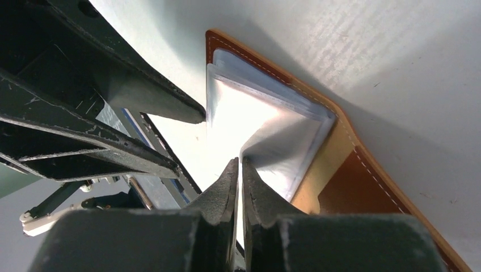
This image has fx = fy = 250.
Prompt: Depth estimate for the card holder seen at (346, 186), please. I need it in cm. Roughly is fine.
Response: The depth is 12 centimetres.

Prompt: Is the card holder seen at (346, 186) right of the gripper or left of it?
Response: Looks like right.

